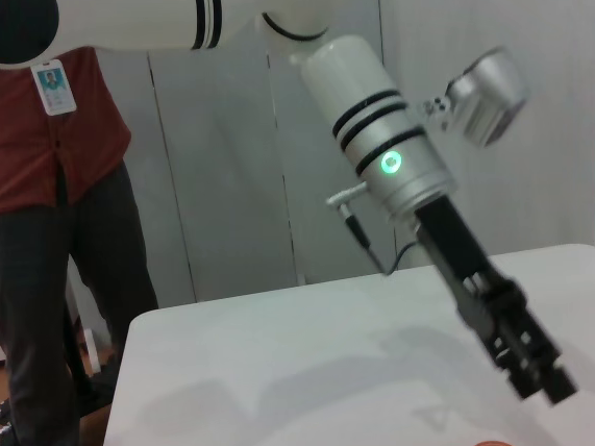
Please tell me the depth of the red shirt near (x=47, y=151) as seen from the camera. -> 1.17 m
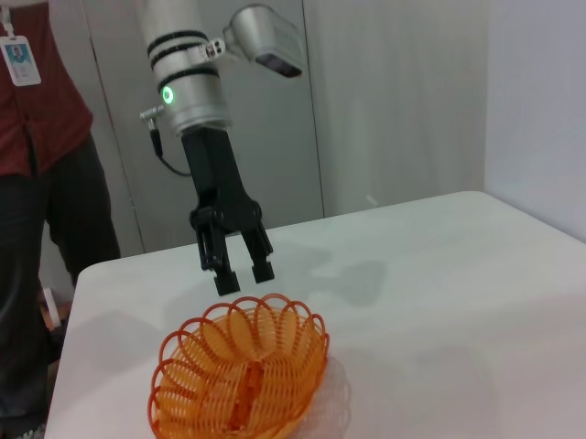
Please tell me the depth of the spot at pixel (x=520, y=271) as seen from the camera. -> 0.64 m
